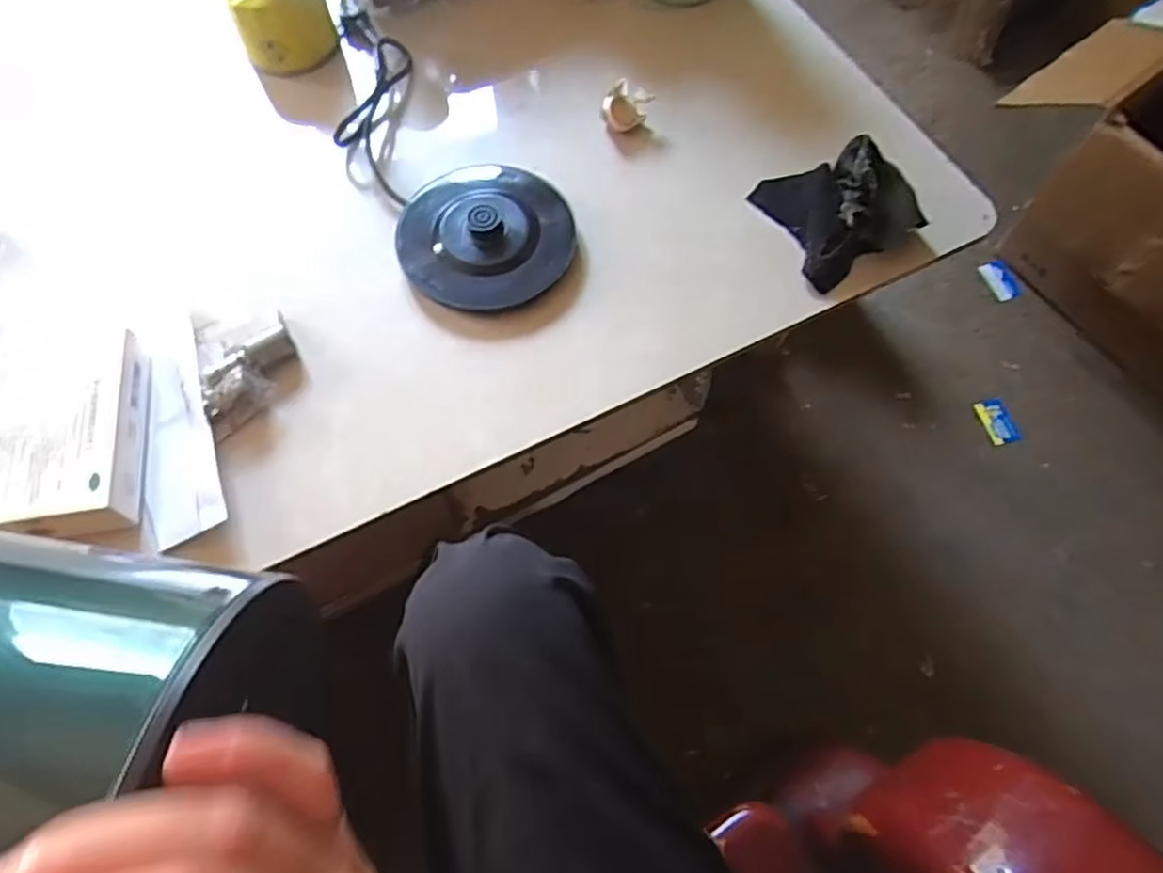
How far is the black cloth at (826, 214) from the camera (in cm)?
56.7
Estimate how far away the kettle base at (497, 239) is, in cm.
57.0
